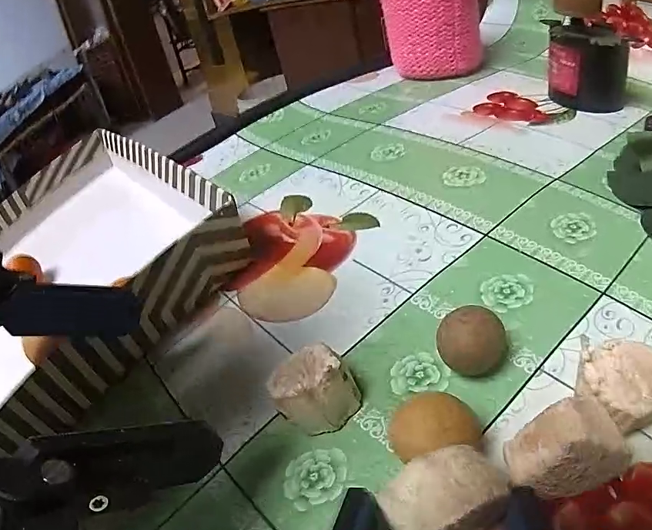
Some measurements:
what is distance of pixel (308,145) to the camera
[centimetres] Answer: 31.9
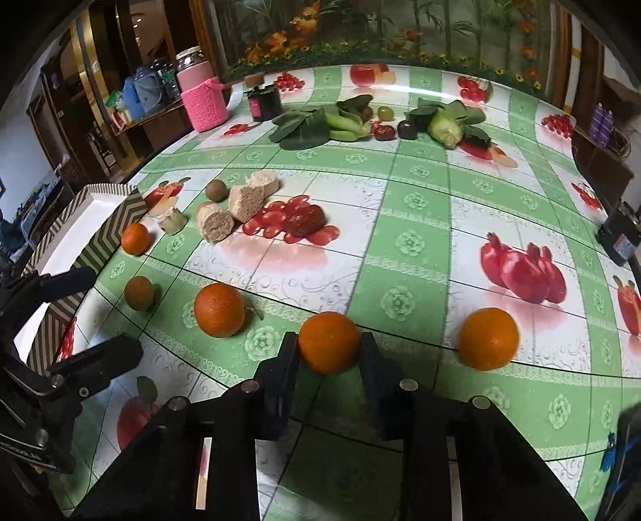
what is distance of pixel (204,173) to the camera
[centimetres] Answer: 26.5
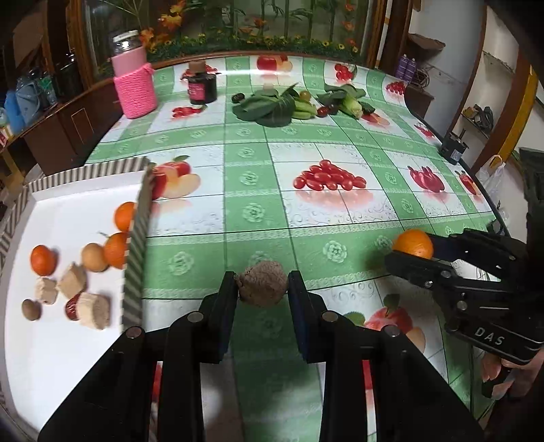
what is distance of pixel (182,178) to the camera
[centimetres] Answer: 22.4
